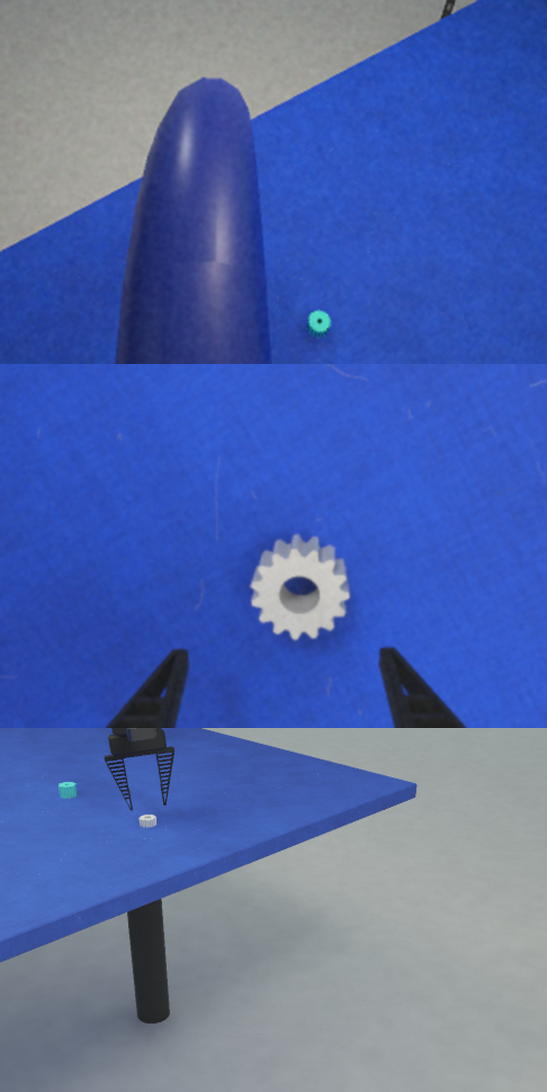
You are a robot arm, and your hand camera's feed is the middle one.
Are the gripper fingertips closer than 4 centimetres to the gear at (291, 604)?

Yes

